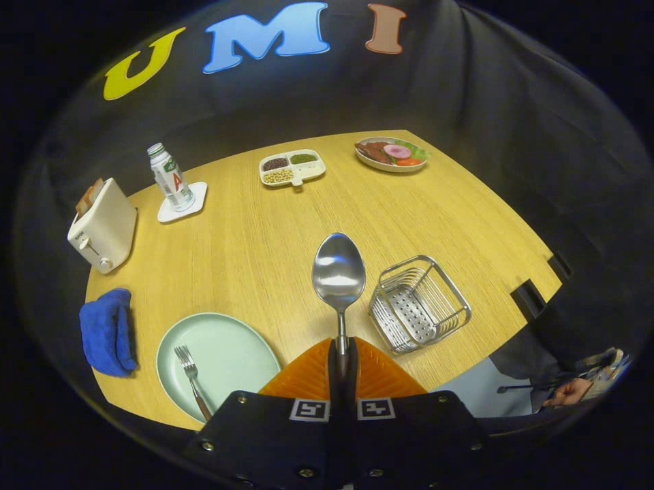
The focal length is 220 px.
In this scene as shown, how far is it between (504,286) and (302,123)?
0.708 metres

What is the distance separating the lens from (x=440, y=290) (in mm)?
287

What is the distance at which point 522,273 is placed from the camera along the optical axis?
0.987ft

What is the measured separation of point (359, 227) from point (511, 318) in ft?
1.056

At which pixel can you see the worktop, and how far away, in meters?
(285, 231), 0.385 meters

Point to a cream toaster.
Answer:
(102, 226)

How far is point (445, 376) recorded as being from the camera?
0.693ft

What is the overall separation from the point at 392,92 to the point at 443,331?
2.579 feet

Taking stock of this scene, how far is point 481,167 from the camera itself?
62.4cm

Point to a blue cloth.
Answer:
[107,331]

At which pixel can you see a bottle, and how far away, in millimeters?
[170,177], 364 millimeters

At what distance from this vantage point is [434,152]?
0.569 meters

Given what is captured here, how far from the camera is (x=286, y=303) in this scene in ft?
0.985

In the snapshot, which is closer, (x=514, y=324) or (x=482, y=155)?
(x=514, y=324)

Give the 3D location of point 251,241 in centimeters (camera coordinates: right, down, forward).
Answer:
(-13.3, -0.8, 37.5)

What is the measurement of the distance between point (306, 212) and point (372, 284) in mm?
197

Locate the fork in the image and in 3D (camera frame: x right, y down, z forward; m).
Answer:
(191, 378), at (-0.189, 0.201, 0.206)

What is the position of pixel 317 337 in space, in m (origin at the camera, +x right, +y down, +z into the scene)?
(-0.015, 0.137, 0.267)

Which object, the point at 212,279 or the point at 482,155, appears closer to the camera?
the point at 212,279

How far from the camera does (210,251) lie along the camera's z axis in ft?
1.195

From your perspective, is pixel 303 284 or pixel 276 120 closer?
pixel 303 284

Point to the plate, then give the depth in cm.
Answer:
(224,354), 23.8 cm

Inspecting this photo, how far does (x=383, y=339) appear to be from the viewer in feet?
0.837
